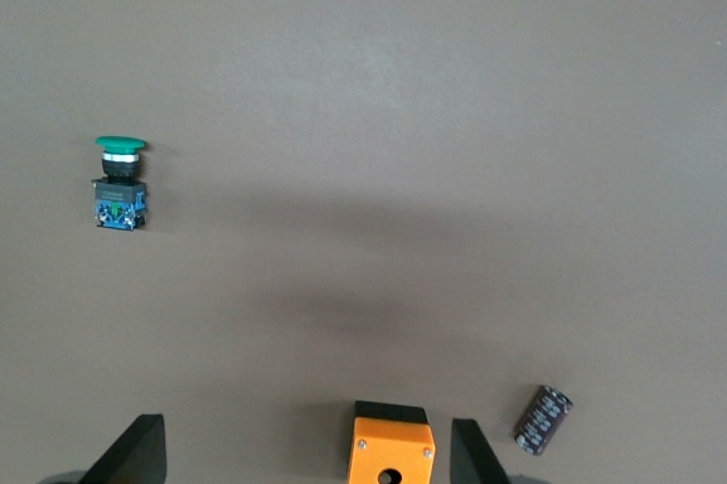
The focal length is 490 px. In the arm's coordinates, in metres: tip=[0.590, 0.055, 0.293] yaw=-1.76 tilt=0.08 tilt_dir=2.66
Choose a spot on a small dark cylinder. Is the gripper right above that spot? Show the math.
Small dark cylinder: pixel (542, 419)
Spot straight below the gripper: (337, 255)
Offset right in the image ~ 0.195 m
Offset up in the image ~ -0.157 m
Image right, in the arm's axes = (cos(yaw), sin(yaw)) = (cos(-1.76), sin(-1.76)) = (-0.188, -0.982)
Image up, in the arm's axes = (-sin(yaw), cos(yaw)) = (0.982, -0.188)
Move = offset right * image right + offset up * image up = 0.195 * (-0.188, -0.982) + (-0.157) * (0.982, -0.188) = (-0.191, -0.162) m
Target = tip + move = (0.590, 0.055) + (-0.191, -0.162) = (0.399, -0.107) m
Distance to move = sqrt((-0.191)**2 + (-0.162)**2) = 0.250 m
Lined up (within 0.02 m)? 0.250 >= 0.02, so no
